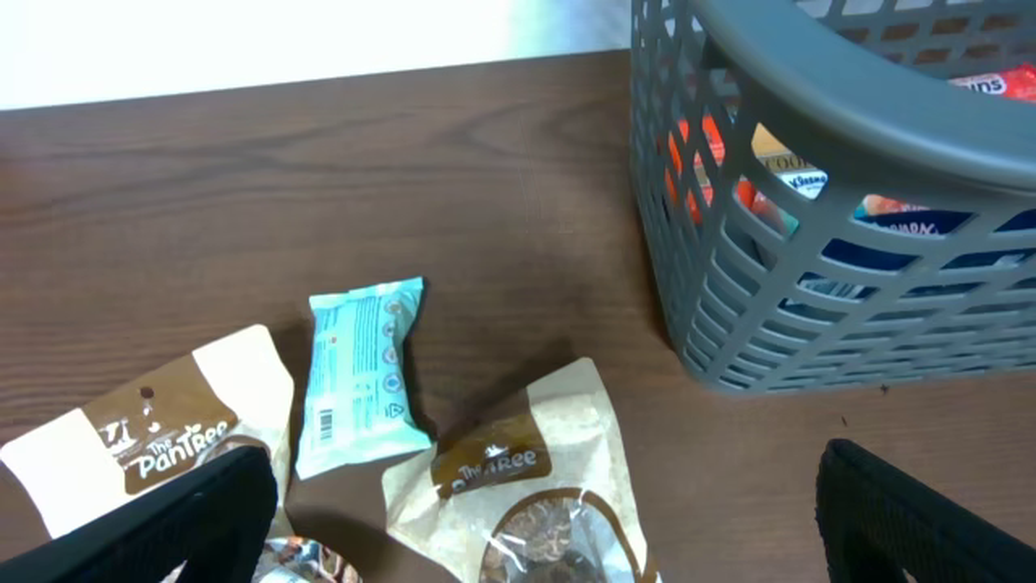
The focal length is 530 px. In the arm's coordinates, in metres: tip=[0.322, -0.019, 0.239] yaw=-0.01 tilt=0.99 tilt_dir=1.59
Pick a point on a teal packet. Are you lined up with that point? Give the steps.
Teal packet: at (361, 429)
Spot straight below the gripper: (537, 558)
Gap right in the image ≈ -0.108 m
Gap up in the image ≈ 0.072 m
Image right, in the arm's axes = (cos(yaw), sin(yaw)) = (cos(-0.01), sin(-0.01)) = (1.000, -0.010)
Image up, in the arm's axes = (-sin(yaw), cos(yaw)) = (0.010, 1.000)
Move = gap right · image right + gap up · image up = -0.108 · (1.000, -0.010) + 0.072 · (0.010, 1.000) = (-0.107, 0.073) m
Goal = tip + move = (0.322, -0.019) + (-0.107, 0.073) = (0.215, 0.054) m
Distance to move = √((-0.107)² + 0.073²) = 0.130 m
Lined up (within 0.02 m)? 0.130 ≥ 0.02, so no
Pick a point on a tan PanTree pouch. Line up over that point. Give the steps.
Tan PanTree pouch: at (512, 507)
Spot straight below the gripper: (537, 558)
Gap right in the image ≈ -0.013 m
Gap up in the image ≈ 0.024 m
Image right, in the arm's axes = (cos(yaw), sin(yaw)) = (cos(-0.01), sin(-0.01)) = (1.000, -0.010)
Image up, in the arm's axes = (-sin(yaw), cos(yaw)) = (0.010, 1.000)
Move = gap right · image right + gap up · image up = -0.013 · (1.000, -0.010) + 0.024 · (0.010, 1.000) = (-0.013, 0.024) m
Goal = tip + move = (0.322, -0.019) + (-0.013, 0.024) = (0.309, 0.005) m
Distance to move = √((-0.013)² + 0.024²) = 0.027 m
Lined up before moving (within 0.02 m)? 0.027 ≥ 0.02, so no
